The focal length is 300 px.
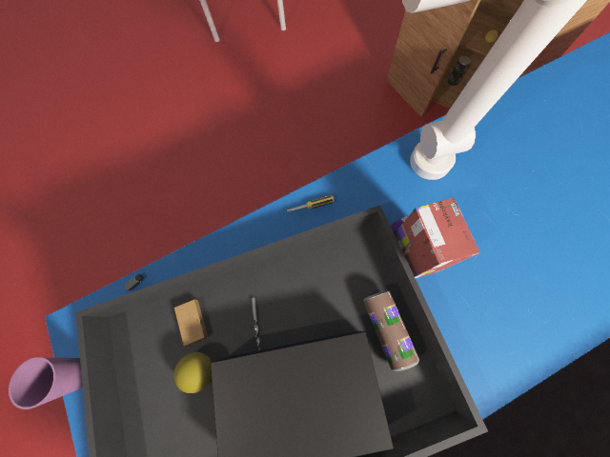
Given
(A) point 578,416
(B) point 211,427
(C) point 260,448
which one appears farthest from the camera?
(A) point 578,416

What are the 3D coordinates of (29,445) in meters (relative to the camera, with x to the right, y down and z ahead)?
(-1.016, 0.799, 1.093)

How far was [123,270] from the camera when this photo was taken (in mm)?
1283

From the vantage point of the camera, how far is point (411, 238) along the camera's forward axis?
0.524m

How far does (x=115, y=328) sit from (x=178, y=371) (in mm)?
192

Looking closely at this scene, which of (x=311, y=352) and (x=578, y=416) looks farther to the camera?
(x=578, y=416)

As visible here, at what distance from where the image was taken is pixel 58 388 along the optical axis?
484mm

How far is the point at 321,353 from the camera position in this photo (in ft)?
1.577

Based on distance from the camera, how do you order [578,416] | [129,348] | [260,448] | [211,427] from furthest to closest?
[578,416]
[129,348]
[211,427]
[260,448]

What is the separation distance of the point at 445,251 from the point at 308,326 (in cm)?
29.1

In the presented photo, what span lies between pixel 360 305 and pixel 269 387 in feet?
0.752

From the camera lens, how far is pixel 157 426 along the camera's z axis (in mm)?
541

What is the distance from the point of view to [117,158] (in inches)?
57.60

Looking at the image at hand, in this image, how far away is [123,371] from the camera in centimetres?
57.3

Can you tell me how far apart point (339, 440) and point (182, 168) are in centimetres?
132.4

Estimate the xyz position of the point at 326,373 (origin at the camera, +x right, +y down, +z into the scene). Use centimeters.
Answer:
(3.4, 23.1, 47.1)

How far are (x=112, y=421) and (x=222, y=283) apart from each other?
29.8 centimetres

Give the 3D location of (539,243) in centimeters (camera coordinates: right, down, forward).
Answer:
(48.6, 3.1, 61.3)

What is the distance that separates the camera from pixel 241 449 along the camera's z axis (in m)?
0.445

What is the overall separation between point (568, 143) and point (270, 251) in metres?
0.723

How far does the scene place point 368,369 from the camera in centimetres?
47.0

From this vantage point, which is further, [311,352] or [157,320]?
[157,320]
